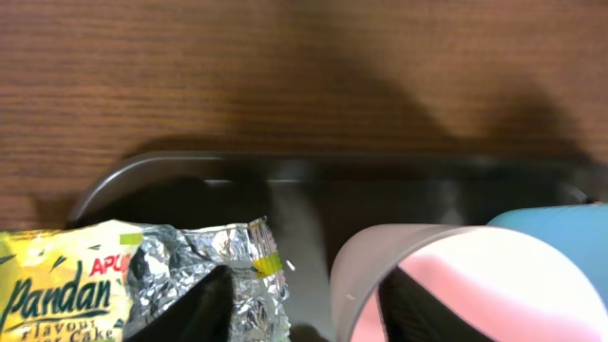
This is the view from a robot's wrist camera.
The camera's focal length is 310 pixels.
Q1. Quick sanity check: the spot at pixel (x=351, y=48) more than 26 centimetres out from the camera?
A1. No

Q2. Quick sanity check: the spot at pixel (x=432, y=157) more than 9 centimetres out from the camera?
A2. Yes

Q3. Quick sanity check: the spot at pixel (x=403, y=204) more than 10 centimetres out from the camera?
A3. Yes

